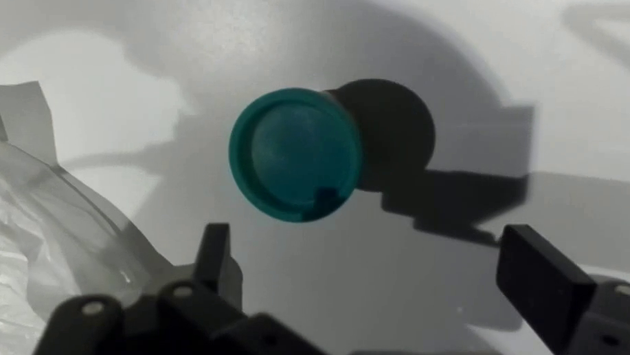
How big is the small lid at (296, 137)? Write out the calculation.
Real span ~ 5.0 cm
Edges: (296, 89), (296, 221)
Span in the image = 221 - 89 = 132 px
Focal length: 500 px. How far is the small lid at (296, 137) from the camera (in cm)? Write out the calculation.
Depth = focal length * real span / span in the image = 500 * 5.0 / 132 = 18.9 cm
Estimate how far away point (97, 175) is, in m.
0.287
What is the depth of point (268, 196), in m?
0.194
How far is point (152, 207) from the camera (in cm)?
28.2
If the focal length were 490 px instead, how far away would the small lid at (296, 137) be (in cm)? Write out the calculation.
Depth = focal length * real span / span in the image = 490 * 5.0 / 132 = 18.6 cm
